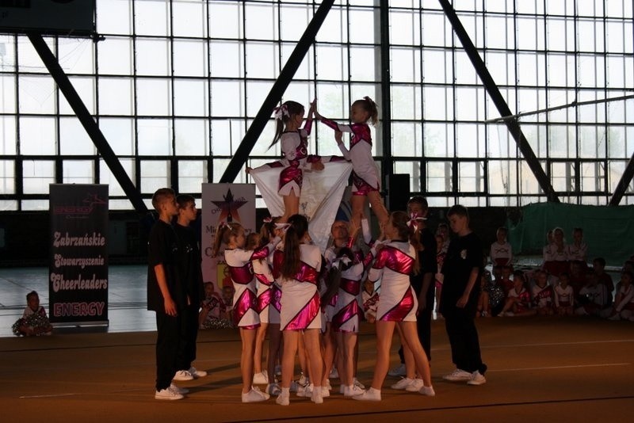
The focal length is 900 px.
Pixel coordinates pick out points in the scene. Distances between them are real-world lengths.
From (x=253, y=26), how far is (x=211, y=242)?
18.3 metres

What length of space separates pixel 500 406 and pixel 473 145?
2627cm

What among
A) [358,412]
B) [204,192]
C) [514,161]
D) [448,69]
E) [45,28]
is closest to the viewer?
[358,412]

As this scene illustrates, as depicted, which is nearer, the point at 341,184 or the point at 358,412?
the point at 358,412

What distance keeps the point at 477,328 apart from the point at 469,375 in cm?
411

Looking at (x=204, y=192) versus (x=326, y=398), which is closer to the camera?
(x=326, y=398)

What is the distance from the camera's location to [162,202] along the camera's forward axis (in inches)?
289

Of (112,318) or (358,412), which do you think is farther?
(112,318)

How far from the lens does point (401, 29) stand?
3186 centimetres

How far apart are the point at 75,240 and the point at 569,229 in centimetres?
1043

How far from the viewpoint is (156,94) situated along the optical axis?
96.4ft

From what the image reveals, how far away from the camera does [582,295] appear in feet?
44.8

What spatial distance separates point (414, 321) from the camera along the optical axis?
736 centimetres

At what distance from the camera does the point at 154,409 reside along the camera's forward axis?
22.9 feet

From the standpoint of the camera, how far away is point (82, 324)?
12562mm

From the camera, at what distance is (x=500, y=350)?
1019 cm

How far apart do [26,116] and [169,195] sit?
22.4m

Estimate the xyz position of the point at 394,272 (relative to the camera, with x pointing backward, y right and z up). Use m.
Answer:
(-7.25, 0.62, -0.49)

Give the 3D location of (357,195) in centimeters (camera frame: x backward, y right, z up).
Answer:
(-848, 38, 15)

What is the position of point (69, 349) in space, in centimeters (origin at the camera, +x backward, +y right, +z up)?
(-1059, -291, -163)

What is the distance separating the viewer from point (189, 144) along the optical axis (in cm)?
2986

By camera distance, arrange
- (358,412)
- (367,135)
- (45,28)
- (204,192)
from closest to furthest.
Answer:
(358,412)
(367,135)
(204,192)
(45,28)

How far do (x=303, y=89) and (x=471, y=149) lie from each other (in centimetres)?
664
